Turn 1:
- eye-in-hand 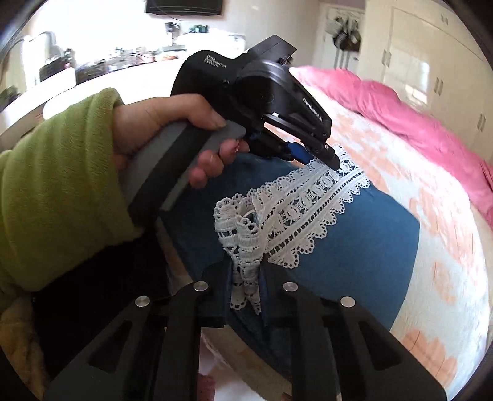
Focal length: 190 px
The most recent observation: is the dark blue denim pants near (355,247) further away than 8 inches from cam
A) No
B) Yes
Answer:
A)
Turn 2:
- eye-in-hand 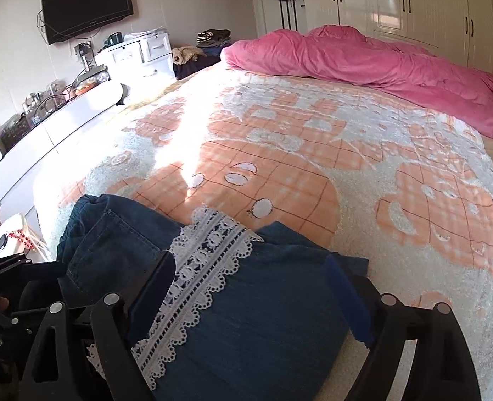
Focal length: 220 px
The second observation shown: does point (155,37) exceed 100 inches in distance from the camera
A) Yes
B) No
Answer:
B)
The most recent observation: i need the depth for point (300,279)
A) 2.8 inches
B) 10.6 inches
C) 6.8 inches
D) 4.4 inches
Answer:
C)
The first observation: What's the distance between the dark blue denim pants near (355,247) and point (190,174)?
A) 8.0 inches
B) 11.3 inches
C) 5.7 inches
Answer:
C)
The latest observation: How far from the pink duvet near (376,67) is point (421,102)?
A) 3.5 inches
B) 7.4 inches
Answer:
B)
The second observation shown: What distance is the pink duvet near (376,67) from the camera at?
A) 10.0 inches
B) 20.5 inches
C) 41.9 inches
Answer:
B)
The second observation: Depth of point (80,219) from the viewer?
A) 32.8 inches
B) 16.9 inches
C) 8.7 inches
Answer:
C)
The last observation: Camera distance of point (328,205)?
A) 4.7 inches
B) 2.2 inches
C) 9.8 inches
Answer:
C)
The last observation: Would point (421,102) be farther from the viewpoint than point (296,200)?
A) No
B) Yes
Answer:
B)
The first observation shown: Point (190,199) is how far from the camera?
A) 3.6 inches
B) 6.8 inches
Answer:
B)
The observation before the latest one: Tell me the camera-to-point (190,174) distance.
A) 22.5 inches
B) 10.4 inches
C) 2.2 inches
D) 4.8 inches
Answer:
D)
